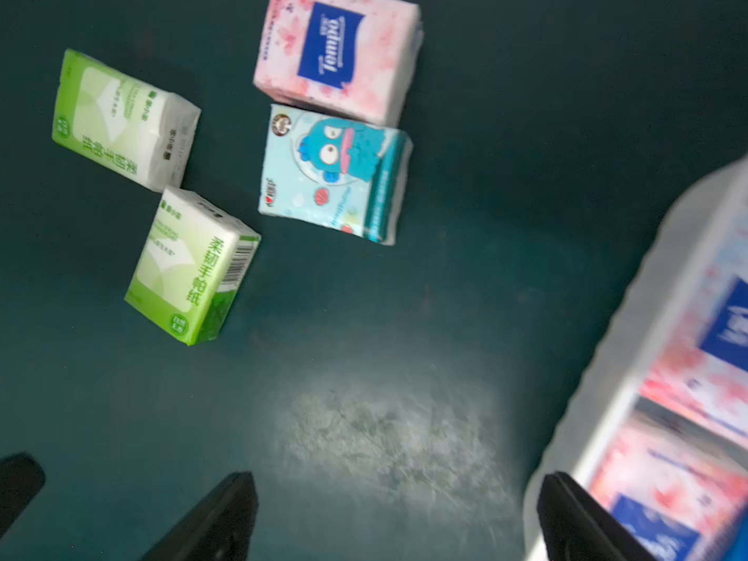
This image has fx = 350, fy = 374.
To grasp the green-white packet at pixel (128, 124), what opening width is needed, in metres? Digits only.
0.05
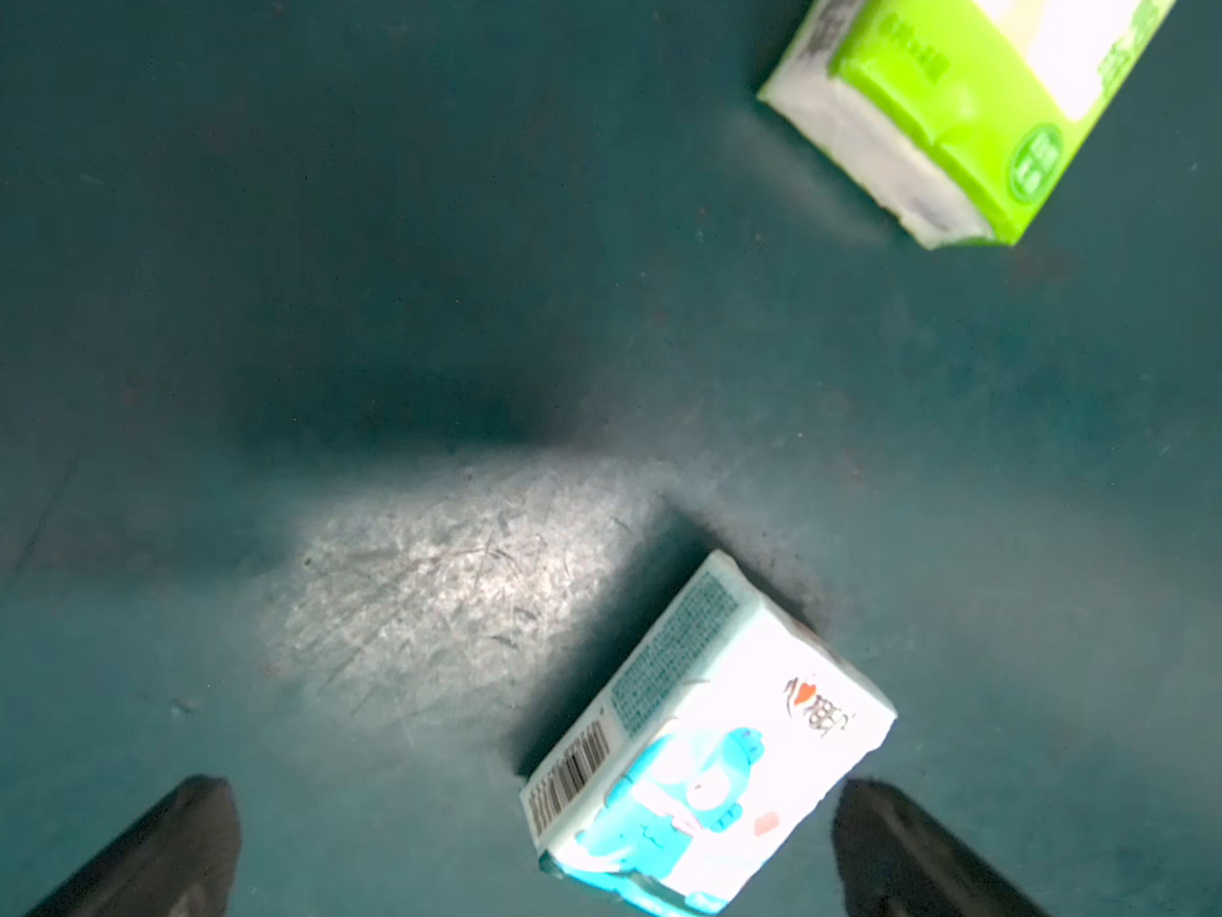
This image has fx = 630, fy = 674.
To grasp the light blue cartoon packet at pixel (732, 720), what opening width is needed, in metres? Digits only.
0.07
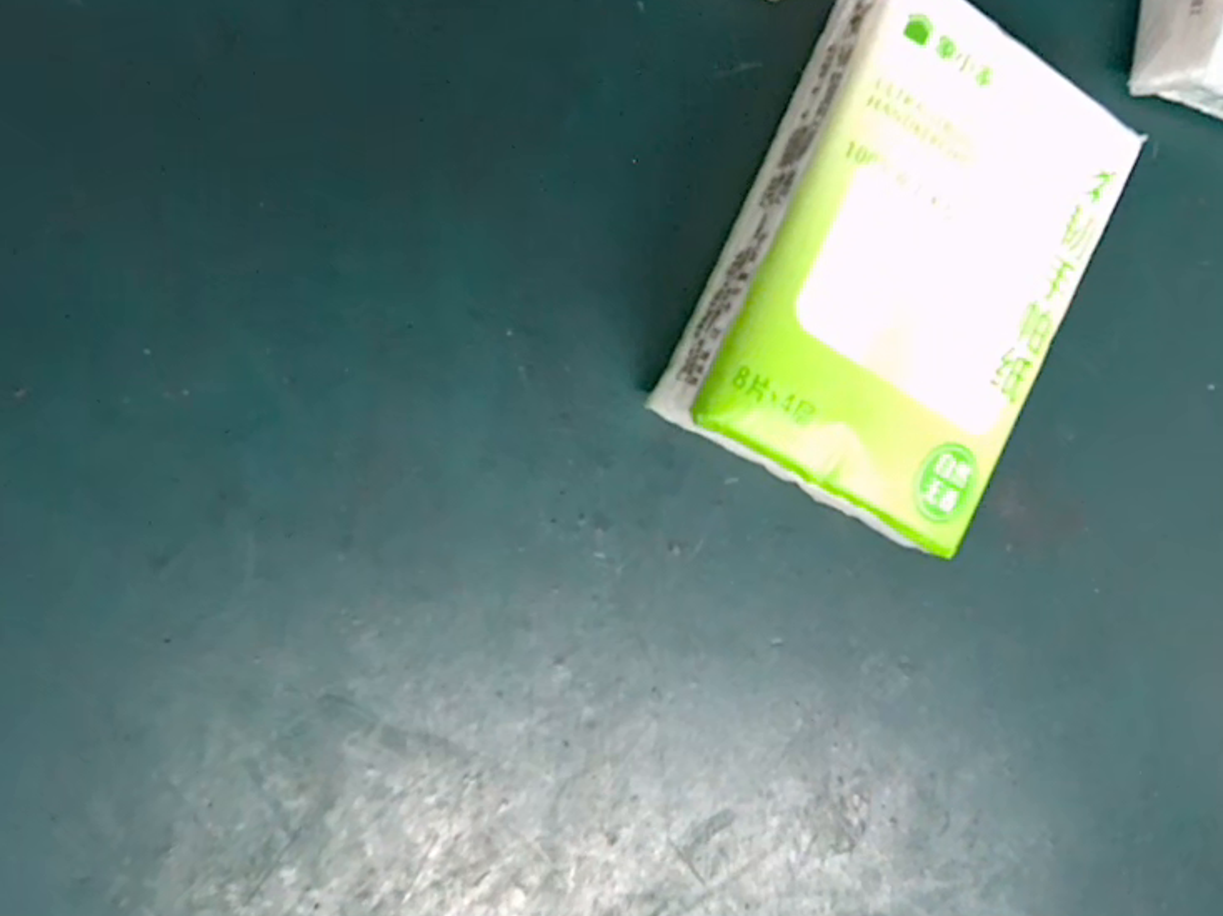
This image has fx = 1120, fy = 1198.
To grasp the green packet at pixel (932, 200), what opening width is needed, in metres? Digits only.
0.05
